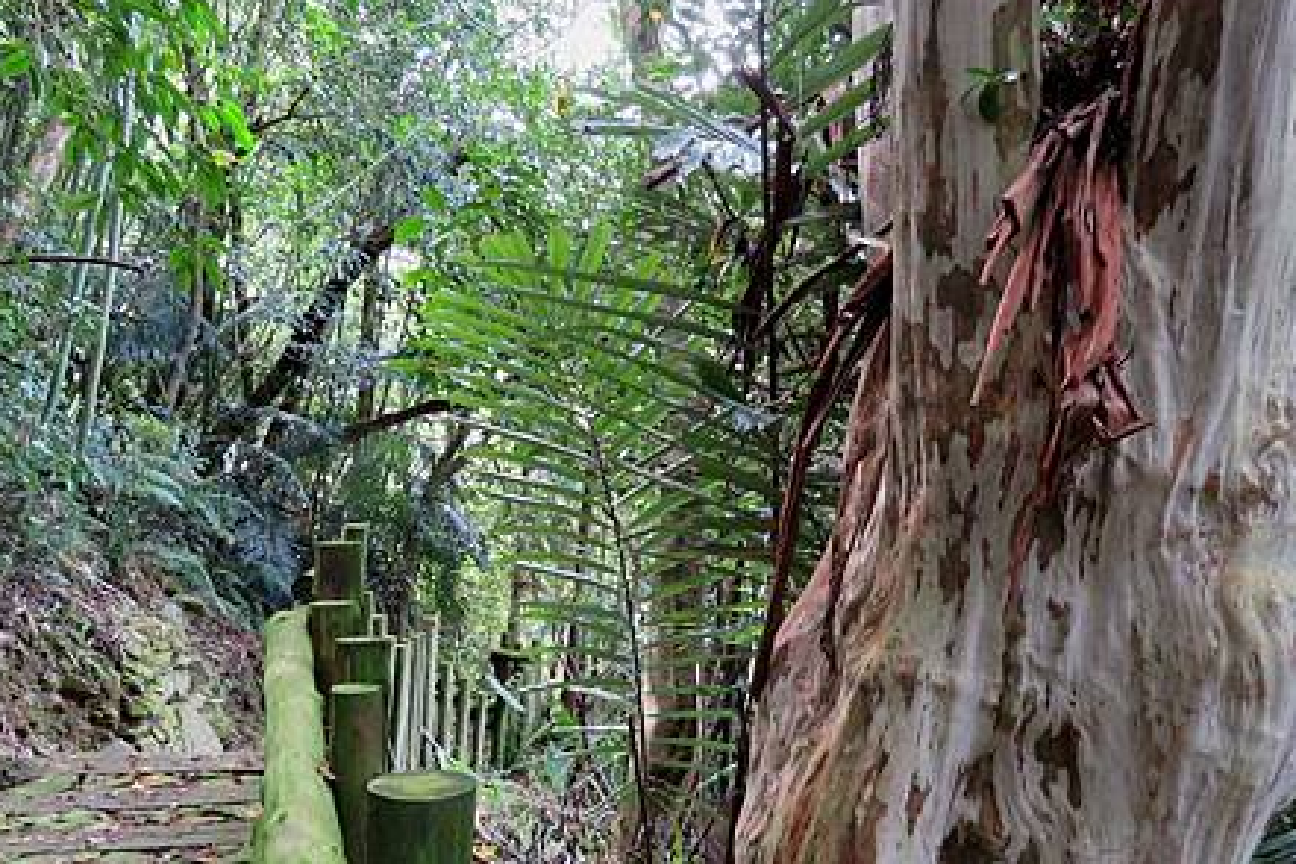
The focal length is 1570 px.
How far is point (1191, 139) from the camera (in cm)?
167.8
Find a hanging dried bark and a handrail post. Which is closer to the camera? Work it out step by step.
Hanging dried bark: pixel (1068, 283), depth: about 171.2 cm
Handrail post: pixel (357, 765), depth: about 338.4 cm
Compare the depths: 171.2 < 338.4
Closer: hanging dried bark
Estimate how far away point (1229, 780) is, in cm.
169.3
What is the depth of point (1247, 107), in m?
1.650
